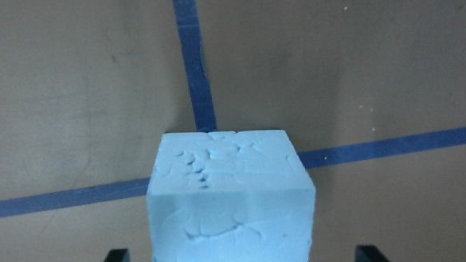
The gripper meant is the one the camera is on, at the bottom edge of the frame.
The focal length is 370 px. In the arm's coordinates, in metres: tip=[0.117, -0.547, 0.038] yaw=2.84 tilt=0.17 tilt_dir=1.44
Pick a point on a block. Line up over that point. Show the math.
Block: pixel (231, 226)
Where the gripper would land: (239, 255)
Error right in the image ≈ -0.005 m
Error up in the image ≈ 0.027 m
Image right, in the arm's axes = (cos(yaw), sin(yaw)) = (cos(2.84), sin(2.84)) = (-0.955, 0.297)
Image up, in the arm's axes = (-sin(yaw), cos(yaw)) = (-0.297, -0.955)
Move = error right × image right + error up × image up = -0.005 × (-0.955, 0.297) + 0.027 × (-0.297, -0.955) = (-0.003, -0.027) m
New position = tip + move = (0.117, -0.547) + (-0.003, -0.027) = (0.114, -0.574) m
Length of the move = √((-0.003)² + (-0.027)²) = 0.027 m
Lined up to begin with (within 0.02 m)? 0.027 ≥ 0.02, so no
